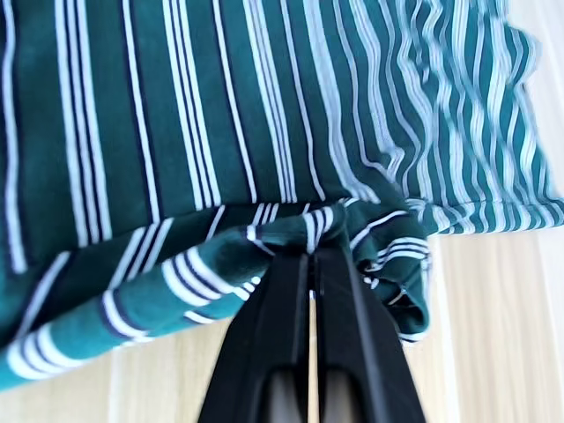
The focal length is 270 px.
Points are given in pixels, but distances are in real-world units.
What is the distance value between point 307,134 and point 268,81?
0.112 feet

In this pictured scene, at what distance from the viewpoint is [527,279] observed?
0.231 m

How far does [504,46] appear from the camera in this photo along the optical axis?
10.28 inches

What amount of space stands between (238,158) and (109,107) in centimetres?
5.4

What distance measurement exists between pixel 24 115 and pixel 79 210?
0.124ft

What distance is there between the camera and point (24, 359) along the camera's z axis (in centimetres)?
7.9

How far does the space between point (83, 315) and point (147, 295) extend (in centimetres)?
1.9

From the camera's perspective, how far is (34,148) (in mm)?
94

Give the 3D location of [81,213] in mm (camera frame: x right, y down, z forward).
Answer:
(-76, -5, 98)

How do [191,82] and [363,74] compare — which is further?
[363,74]

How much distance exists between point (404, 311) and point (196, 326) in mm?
90

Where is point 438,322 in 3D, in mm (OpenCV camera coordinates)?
(97, 63, 174)

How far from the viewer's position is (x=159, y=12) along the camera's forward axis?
0.123m

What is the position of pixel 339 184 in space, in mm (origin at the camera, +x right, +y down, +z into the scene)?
(28, -23, 145)

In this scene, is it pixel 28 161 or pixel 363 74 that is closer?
pixel 28 161

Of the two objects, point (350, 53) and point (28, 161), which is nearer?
point (28, 161)

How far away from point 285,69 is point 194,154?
7.3 cm

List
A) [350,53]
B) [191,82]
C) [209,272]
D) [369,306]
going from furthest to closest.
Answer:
[350,53], [191,82], [209,272], [369,306]

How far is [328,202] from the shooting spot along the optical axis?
139 mm

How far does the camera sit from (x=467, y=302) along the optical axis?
0.190 metres

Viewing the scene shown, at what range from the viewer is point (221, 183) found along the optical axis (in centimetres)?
12.2

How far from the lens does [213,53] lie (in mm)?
132

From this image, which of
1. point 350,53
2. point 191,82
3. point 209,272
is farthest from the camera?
point 350,53
